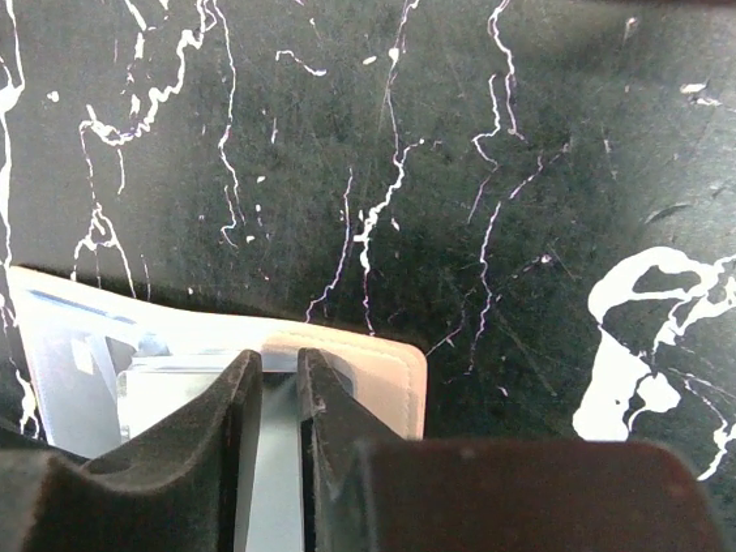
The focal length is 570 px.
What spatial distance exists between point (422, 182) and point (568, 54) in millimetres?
36

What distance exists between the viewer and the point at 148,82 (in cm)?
14.5

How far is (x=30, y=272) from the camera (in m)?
0.191

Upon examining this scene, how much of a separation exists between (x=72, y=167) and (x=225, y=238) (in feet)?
0.192

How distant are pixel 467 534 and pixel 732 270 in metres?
0.101

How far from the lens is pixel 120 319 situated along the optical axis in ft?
0.582

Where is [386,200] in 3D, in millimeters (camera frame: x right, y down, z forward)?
(4, -17, 131)

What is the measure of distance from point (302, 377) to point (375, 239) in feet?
0.120

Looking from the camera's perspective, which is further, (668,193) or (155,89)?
(155,89)

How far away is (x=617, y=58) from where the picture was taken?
0.106 m

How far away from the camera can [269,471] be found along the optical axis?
0.162 metres

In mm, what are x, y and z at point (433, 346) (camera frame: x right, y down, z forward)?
(16, 17, 139)

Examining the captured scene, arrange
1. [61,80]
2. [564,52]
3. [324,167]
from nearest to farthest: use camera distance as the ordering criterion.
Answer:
[564,52] → [324,167] → [61,80]

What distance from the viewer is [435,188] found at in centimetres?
12.6

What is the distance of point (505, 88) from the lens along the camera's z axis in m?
0.114

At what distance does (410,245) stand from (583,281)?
0.122ft

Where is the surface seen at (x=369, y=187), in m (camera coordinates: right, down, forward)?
(0.000, -0.020, 0.131)

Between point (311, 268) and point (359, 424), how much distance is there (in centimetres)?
6.0

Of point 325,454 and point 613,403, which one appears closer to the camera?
point 325,454

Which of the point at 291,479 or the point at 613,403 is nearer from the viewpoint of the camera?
the point at 613,403

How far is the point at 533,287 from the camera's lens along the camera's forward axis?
0.410ft

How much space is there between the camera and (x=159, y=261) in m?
0.165

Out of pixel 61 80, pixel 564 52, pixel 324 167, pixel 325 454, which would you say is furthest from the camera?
pixel 61 80
